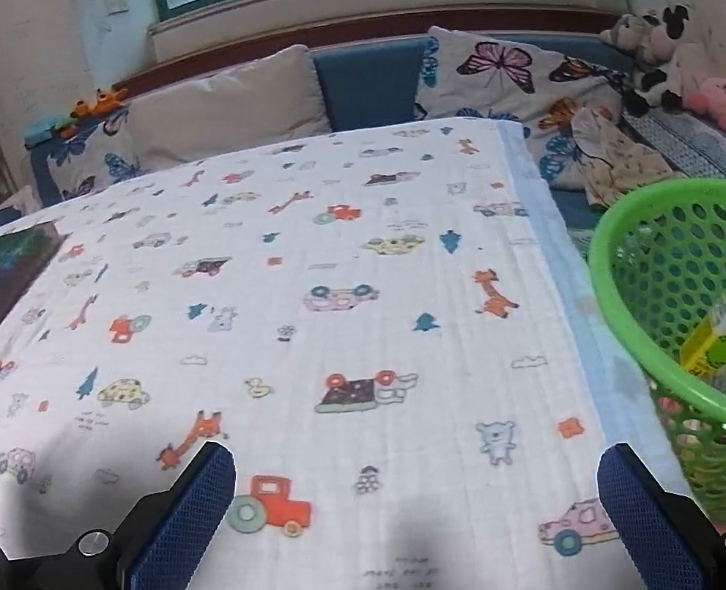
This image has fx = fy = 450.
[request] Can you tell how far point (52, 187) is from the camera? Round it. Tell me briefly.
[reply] The camera sees point (52, 187) at a depth of 139 cm.
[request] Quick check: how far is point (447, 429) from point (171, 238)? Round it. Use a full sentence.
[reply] The actual distance between point (447, 429) and point (171, 238) is close to 37 cm.
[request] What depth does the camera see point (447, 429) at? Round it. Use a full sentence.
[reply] From the look of it, point (447, 429) is 22 cm from the camera.
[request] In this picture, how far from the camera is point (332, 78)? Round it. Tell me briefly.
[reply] The depth of point (332, 78) is 123 cm.
